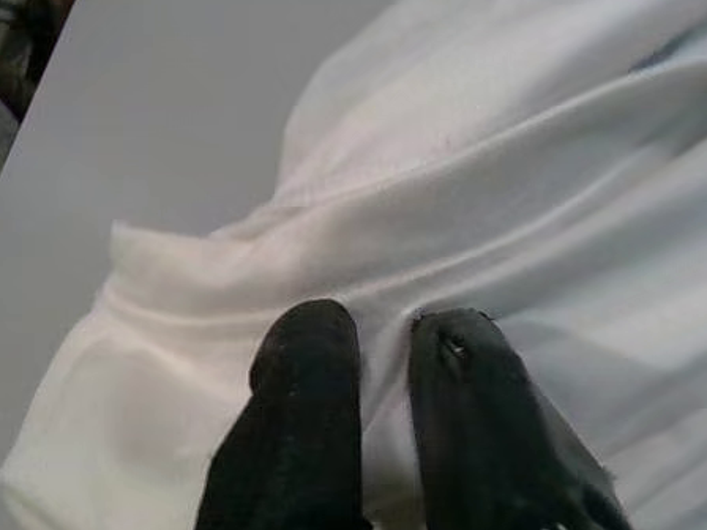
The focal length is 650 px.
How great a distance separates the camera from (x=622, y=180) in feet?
0.338

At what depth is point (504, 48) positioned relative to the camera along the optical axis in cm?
10.9

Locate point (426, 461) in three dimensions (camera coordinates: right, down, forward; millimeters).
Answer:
(9, 24, 78)

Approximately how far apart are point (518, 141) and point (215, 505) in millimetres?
69

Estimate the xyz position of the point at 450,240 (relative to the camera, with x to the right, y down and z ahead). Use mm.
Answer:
(15, -4, 103)

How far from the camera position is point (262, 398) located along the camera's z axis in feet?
0.243

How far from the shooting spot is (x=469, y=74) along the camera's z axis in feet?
0.359

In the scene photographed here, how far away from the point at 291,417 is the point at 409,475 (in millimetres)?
27

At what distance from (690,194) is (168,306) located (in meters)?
0.096

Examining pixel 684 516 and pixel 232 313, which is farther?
pixel 232 313

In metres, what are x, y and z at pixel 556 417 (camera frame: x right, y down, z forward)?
(0.023, 0.017, 0.072)

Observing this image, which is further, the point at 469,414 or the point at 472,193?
the point at 472,193

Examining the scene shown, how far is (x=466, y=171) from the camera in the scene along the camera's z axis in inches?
3.95

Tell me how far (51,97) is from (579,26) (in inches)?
16.40

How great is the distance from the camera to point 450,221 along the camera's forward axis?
4.03 inches

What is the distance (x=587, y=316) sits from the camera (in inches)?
3.96

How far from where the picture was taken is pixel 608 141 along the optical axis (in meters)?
0.102

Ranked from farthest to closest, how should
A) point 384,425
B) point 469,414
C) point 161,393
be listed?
1. point 161,393
2. point 384,425
3. point 469,414

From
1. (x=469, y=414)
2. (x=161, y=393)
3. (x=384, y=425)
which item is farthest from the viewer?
(x=161, y=393)

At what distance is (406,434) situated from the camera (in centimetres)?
9.2

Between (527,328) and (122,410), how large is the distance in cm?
7.9

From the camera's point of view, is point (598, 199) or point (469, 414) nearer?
point (469, 414)
